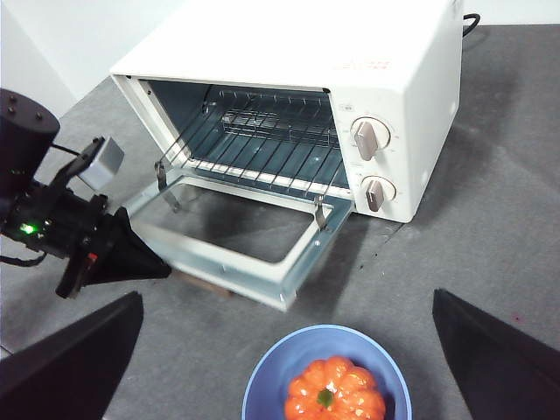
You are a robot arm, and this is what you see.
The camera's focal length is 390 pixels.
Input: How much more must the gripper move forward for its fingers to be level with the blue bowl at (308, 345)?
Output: The forward distance from the fingertips along the gripper's axis to the blue bowl is 19.2 centimeters.
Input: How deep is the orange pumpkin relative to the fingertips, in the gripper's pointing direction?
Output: The orange pumpkin lies ahead of the gripper tips, along the gripper axis, by 14.0 centimeters.
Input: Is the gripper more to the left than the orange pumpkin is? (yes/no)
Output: yes
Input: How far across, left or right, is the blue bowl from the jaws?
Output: The lateral shift required before the jaws line up with the blue bowl is 1.9 centimeters to the right.
